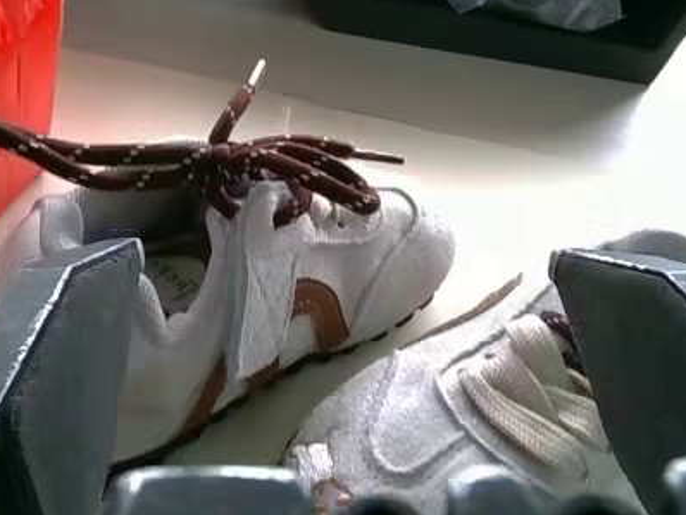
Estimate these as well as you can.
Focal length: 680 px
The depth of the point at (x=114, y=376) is 8.7 centimeters.
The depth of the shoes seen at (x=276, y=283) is 18.0 centimeters.
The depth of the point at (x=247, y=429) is 18.7 centimeters.
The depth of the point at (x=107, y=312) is 8.5 centimeters.
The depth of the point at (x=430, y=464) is 16.0 centimeters.
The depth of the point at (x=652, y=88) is 53.2 centimeters.
